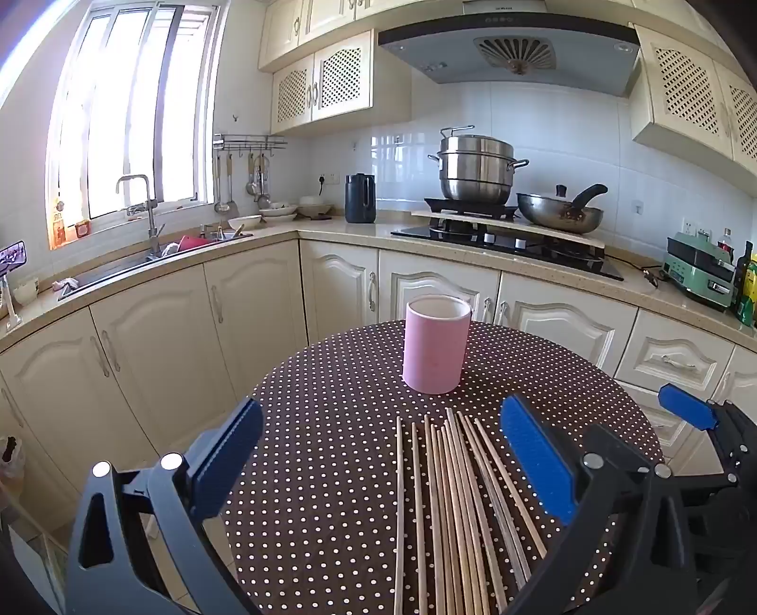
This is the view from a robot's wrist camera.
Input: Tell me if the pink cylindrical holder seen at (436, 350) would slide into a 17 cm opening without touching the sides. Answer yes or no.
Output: Yes.
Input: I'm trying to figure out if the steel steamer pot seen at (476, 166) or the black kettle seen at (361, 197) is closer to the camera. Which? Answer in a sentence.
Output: Of the steel steamer pot seen at (476, 166) and the black kettle seen at (361, 197), the shallower in depth is the steel steamer pot.
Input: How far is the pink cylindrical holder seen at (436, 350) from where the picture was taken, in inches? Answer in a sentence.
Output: Along the camera's viewing axis, the pink cylindrical holder seen at (436, 350) is 13.7 in out.
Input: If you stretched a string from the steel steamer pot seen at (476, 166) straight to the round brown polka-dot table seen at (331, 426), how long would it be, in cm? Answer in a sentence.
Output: The vector from the steel steamer pot seen at (476, 166) to the round brown polka-dot table seen at (331, 426) has a length of 91.2 cm.
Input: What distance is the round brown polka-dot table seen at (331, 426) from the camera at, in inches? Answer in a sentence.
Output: The estimated depth of the round brown polka-dot table seen at (331, 426) from the camera is 12.6 in.
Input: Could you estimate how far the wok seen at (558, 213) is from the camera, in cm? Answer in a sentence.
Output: Seen from the camera, the wok seen at (558, 213) lies at a depth of 71.9 cm.
